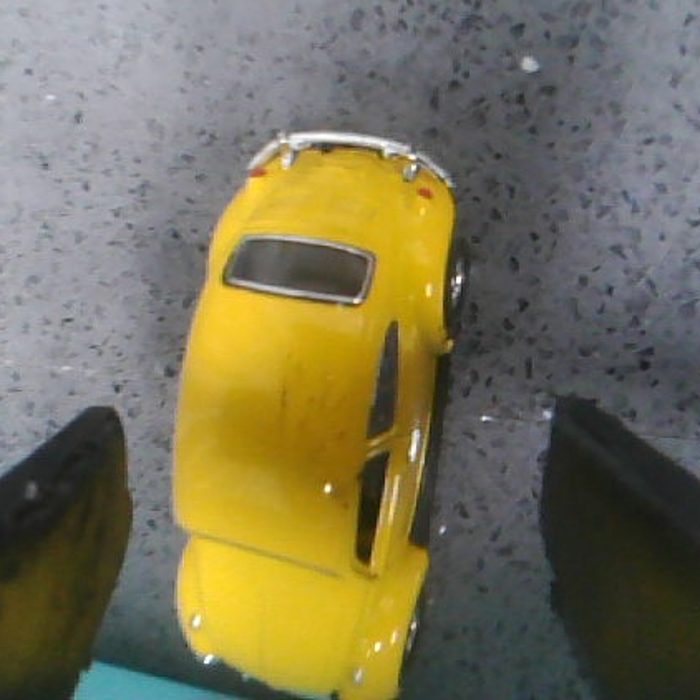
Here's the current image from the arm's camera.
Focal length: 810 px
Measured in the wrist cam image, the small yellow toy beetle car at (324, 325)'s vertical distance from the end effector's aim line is 1.7 cm up.
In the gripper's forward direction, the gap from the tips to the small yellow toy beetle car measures 2.3 cm.
